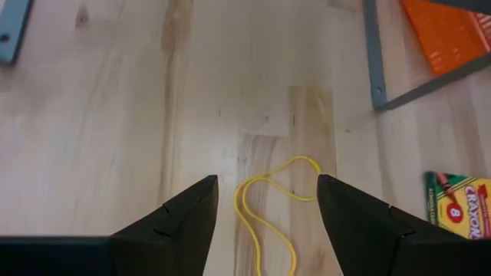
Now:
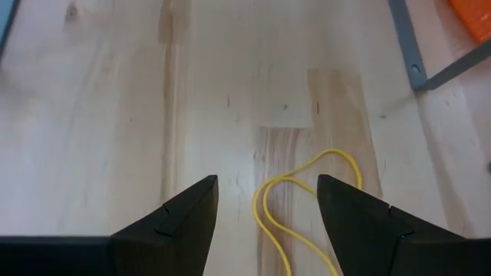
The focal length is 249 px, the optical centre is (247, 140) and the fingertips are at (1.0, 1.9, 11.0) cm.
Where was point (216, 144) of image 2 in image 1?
[207, 146]
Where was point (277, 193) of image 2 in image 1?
[254, 190]
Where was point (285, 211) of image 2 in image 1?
[260, 204]
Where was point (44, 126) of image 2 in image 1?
[58, 122]
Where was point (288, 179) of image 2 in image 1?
[264, 179]
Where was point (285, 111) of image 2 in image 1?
[266, 121]
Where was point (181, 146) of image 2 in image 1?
[178, 146]
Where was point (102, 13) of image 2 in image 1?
[111, 19]
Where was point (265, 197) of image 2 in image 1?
[244, 193]
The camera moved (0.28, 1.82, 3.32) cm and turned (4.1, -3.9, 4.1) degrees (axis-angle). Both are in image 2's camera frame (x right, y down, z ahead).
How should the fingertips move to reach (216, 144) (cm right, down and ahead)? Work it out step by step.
Match in image 1: (207, 146)
Lens distortion: small
With the camera's turn undone = (207, 146) rotated by (-4.1, 3.9, -4.1) degrees = (225, 166)
Shift in y = 166 - 144 = 22 px
Pixels from centre = 166 - 140 = 26 px
Depth = (focal length * move down - pixels from centre * move ahead) / shift = (249 * 1.82 - 26 * 3.32) / 22 = (453.18 - 86.32) / 22 = 366.86 / 22 = 16.7 cm
Right of the camera = (x - centre x) * depth / focal length = (216 - 247) * 16.7 / 249 = -2.1 cm
Down from the camera = (y - centre y) * depth / focal length = (144 - 140) * 16.7 / 249 = 0.3 cm
From the fingertips = (right, down, depth) - fingertips = (-2.1, 0.3, 16.7) - (1.0, 1.9, 11.0) = (-3.1, -1.6, 5.7) cm
Between the fingers? no
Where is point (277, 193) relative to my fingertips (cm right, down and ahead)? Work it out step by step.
Match in image 1: (254, 190)
Lens distortion: small
With the camera's turn undone = (254, 190) rotated by (-4.1, 3.9, -4.1) degrees = (276, 208)
Shift in y = 208 - 193 = 15 px
Pixels from centre = 208 - 140 = 68 px
Depth = (focal length * move down - pixels from centre * move ahead) / shift = (249 * 1.82 - 68 * 3.32) / 15 = (453.18 - 225.76) / 15 = 227.42 / 15 = 15.2 cm
Right of the camera = (x - centre x) * depth / focal length = (277 - 247) * 15.2 / 249 = 1.8 cm
Down from the camera = (y - centre y) * depth / focal length = (193 - 140) * 15.2 / 249 = 3.2 cm
From the fingertips = (right, down, depth) - fingertips = (1.8, 3.2, 15.2) - (1.0, 1.9, 11.0) = (0.8, 1.3, 4.2) cm
Between the fingers? no
